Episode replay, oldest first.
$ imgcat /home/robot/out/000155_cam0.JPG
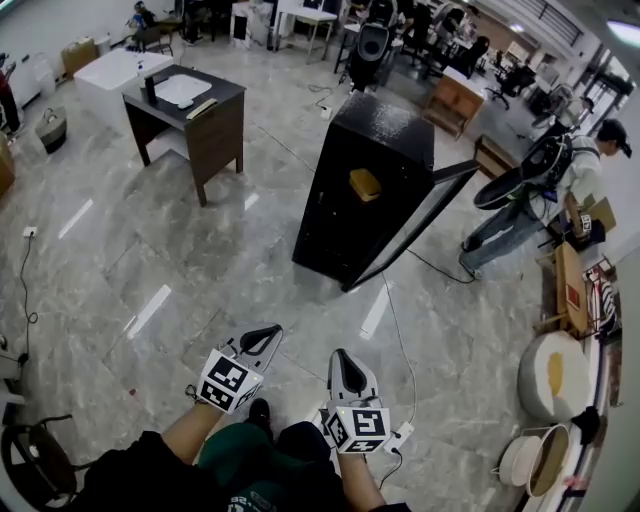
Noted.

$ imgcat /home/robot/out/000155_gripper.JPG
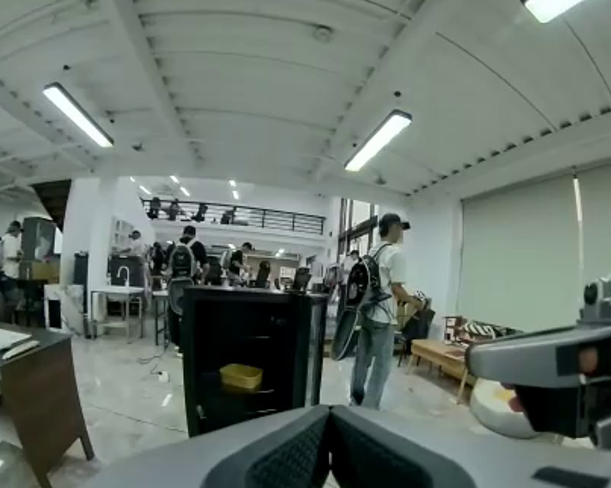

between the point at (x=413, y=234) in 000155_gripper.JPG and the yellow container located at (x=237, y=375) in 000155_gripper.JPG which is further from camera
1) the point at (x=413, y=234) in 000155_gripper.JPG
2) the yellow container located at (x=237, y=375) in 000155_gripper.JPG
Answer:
1
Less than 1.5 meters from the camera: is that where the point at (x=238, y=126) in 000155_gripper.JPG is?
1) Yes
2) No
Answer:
2
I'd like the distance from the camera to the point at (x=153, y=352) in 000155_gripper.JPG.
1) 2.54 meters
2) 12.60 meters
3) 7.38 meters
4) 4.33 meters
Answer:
1
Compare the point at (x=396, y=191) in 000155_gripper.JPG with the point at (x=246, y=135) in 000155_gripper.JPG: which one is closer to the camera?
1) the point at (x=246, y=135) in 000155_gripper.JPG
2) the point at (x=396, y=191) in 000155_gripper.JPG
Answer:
1
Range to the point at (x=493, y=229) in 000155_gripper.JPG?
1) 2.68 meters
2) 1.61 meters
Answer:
1
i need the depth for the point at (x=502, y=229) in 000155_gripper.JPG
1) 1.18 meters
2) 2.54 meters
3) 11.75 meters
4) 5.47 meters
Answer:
2
